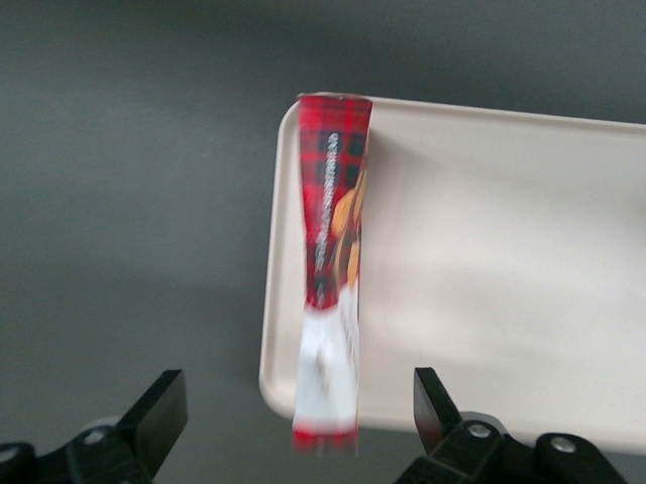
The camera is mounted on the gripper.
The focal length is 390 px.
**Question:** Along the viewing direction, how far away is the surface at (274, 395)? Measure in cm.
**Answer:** It's about 34.0 cm away.

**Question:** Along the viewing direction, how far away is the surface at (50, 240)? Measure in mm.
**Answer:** 337 mm from the camera.

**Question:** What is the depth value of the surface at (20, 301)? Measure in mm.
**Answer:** 345 mm from the camera.

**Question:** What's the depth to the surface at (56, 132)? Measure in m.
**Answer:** 0.324 m, roughly.

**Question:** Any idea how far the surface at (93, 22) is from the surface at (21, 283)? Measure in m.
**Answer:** About 0.230 m apart.

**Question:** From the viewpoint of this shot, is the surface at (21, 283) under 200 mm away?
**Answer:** no

